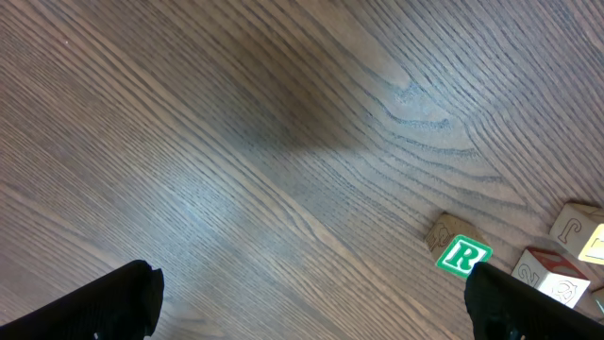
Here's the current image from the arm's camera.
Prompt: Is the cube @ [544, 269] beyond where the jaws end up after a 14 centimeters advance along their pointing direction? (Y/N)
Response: N

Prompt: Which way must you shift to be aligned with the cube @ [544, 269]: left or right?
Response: right

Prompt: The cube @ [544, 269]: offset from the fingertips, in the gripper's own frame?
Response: right by 17.7 centimeters, down by 9.1 centimeters and forward by 9.7 centimeters

